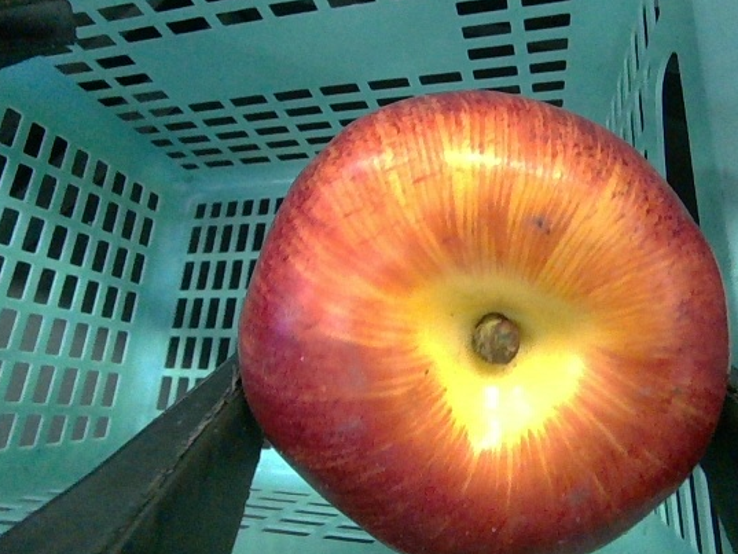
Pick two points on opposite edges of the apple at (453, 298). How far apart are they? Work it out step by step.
Physical size ≈ 6.8 cm
Endpoints: (314, 159), (657, 502)
Apparent size = √((657 - 314)² + (502 - 159)²) = 485 px
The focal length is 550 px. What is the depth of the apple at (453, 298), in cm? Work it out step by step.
Distance = focal length · physical size / apparent size = 550 · 6.8 / 485 = 7.7 cm
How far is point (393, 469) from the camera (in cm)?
7.0
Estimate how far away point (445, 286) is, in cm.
7.2
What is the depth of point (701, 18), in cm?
15.0
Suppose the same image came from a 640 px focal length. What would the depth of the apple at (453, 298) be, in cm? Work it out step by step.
Distance = focal length · physical size / apparent size = 640 · 6.8 / 485 = 9.0 cm
